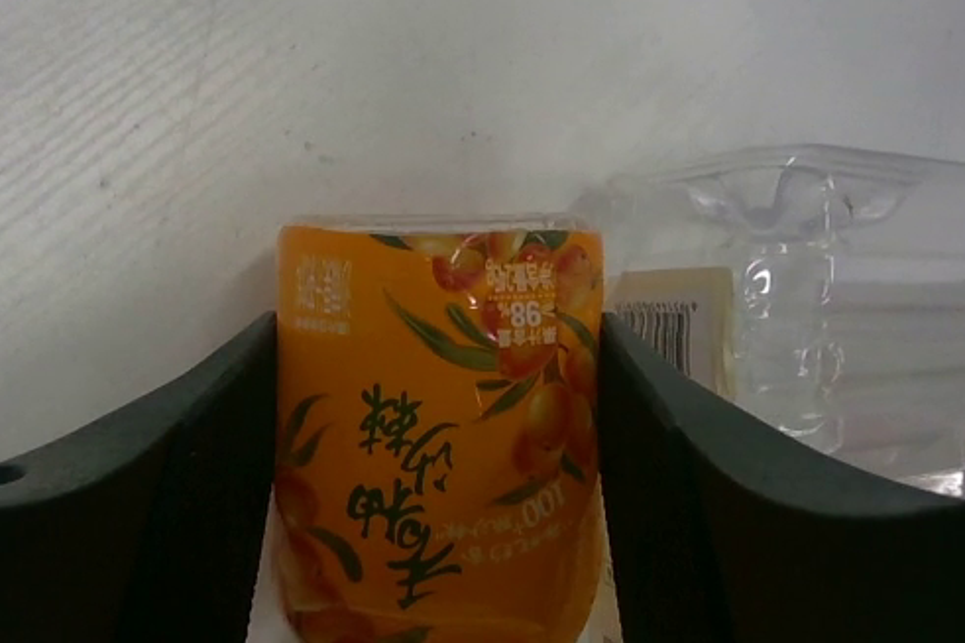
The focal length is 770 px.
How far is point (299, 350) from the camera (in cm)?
12.2
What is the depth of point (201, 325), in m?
0.16
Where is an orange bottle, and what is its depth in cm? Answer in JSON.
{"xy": [439, 541], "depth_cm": 11.4}
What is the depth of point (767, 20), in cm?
25.5
